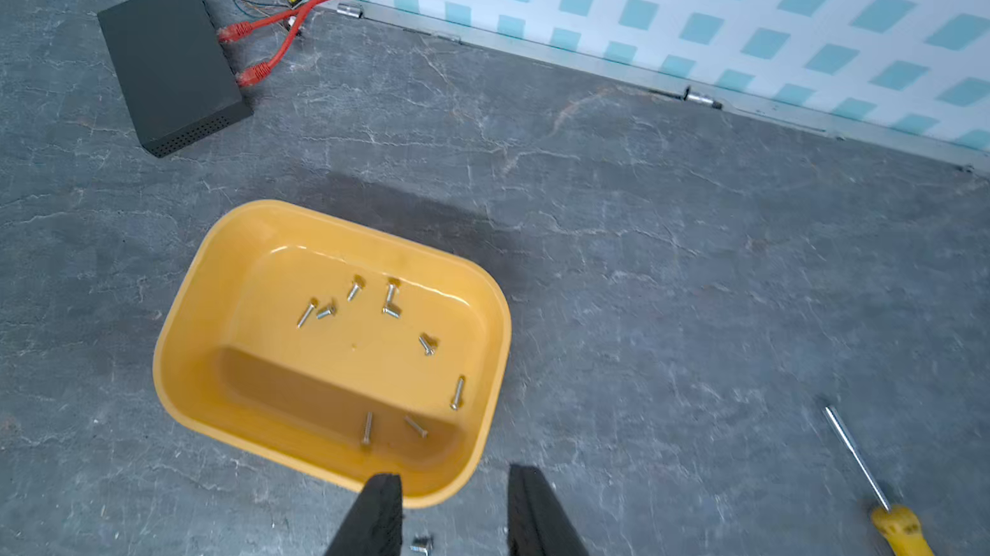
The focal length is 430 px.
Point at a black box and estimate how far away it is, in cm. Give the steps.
Location: (173, 69)
Opposite edges: (121, 88), (220, 46)
Apparent size = sqrt((220 - 121)^2 + (88 - 46)^2) = 108 px
True size: about 10.1 cm
Depth = focal length * true size / apparent size = 430 * 10.1 / 108 = 40.2 cm
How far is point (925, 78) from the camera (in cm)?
39.1
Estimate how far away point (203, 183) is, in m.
0.414
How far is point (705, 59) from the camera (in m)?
0.440
